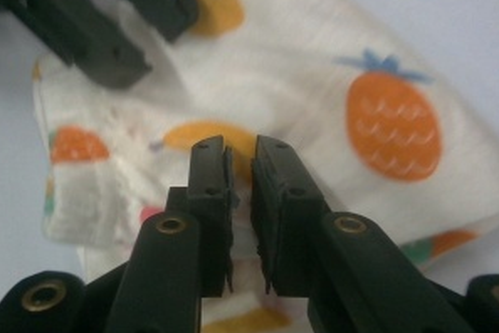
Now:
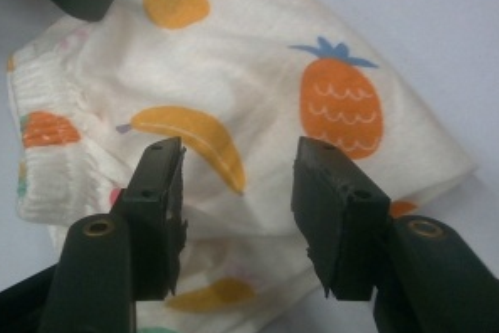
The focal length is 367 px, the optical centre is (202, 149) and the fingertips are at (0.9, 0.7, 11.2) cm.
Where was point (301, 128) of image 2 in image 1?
[349, 147]
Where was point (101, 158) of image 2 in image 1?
[132, 176]
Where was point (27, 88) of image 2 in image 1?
[56, 100]
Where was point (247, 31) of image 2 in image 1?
[287, 42]
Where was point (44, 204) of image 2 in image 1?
[72, 223]
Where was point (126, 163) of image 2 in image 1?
[158, 181]
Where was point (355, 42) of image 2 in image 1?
[405, 55]
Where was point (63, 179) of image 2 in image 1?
[92, 197]
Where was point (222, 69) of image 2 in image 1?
[260, 83]
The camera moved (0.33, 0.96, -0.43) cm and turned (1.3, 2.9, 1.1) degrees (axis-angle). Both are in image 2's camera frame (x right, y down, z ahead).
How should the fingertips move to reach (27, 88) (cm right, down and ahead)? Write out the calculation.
Match in image 1: (56, 100)
Lens distortion: small
With the camera's turn undone = (56, 100) rotated by (-1.3, -2.9, -1.1) degrees = (34, 111)
Disparity in y = 111 − 88 = 23 px
Pixels from centre = 111 − 149 = -38 px
Depth = (focal length × move down − pixels from centre × move ahead) ÷ disparity = (367 × 0.96 − (-38) × (-0.43)) ÷ 23 = (352.32 − 16.34) ÷ 23 = 335.98 ÷ 23 = 14.6 cm
Right of the camera = (x − centre x) × depth ÷ focal length = (27 − 202) × 14.6 ÷ 367 = -7.0 cm
Down from the camera = (y − centre y) × depth ÷ focal length = (88 − 149) × 14.6 ÷ 367 = -2.4 cm
Offset = (right, down, depth) − fingertips = (-7.0, -2.4, 14.6) − (0.9, 0.7, 11.2) = (-7.9, -3.1, 3.4) cm
Would the fingertips close on that exact spot? no
